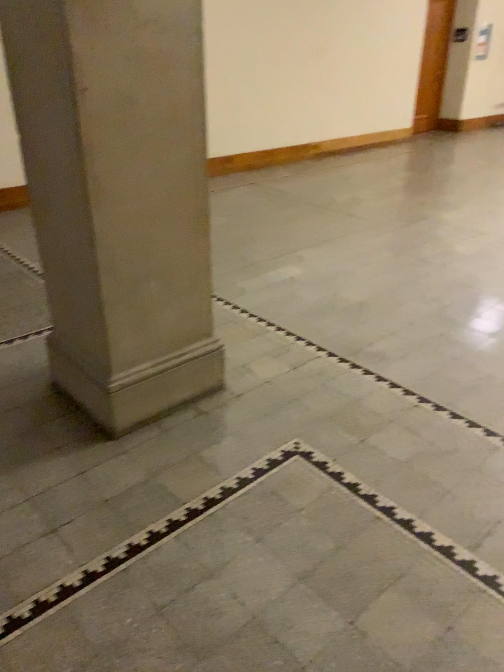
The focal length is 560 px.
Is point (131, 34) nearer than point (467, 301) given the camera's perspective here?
Yes

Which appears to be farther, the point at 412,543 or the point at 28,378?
the point at 28,378

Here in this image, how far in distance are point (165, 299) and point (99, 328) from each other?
0.29m

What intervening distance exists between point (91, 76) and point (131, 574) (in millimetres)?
1586

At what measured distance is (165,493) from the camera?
2.06 meters

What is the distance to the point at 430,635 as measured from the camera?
1572 millimetres

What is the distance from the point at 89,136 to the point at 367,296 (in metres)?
2.26

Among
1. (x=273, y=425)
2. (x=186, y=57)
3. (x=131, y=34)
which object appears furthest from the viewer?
(x=273, y=425)

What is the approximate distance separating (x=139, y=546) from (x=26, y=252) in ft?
10.3

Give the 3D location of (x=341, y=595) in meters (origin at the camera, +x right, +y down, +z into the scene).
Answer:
(0.27, 0.81, 1.68)

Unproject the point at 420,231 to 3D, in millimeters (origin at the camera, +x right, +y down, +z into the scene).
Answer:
(1472, -850, 4844)

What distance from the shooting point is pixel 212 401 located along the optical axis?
102 inches

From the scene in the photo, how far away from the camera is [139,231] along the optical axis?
6.90ft

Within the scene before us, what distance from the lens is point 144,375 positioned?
92.7 inches

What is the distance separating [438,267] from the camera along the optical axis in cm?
413

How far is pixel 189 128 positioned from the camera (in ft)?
6.80

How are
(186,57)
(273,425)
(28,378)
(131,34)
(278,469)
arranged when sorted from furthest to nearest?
(28,378), (273,425), (278,469), (186,57), (131,34)

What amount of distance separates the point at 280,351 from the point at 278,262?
4.39ft

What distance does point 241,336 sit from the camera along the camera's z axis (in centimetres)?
316

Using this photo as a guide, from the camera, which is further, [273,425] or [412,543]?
[273,425]

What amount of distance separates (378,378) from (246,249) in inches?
78.2

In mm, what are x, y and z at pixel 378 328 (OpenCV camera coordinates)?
(744, -3, 3258)

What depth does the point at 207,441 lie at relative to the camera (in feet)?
7.68
